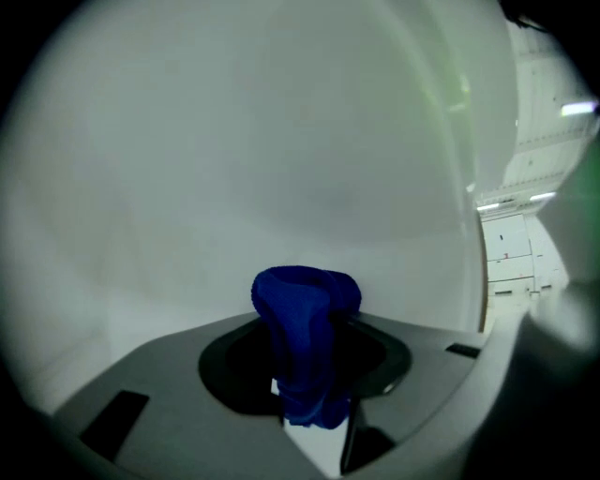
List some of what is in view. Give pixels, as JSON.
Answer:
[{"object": "white plastic cabinet wall", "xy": [234, 160]}, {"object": "bunched dark-blue cloth", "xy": [306, 320]}]

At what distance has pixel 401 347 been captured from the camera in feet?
0.13

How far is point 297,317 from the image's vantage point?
0.07 m

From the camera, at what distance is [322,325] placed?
0.257 ft

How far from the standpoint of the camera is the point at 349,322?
7.0 cm

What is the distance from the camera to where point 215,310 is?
0.11 m

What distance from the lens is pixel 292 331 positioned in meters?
0.07

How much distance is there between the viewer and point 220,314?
0.375ft

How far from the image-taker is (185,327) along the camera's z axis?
0.10 metres
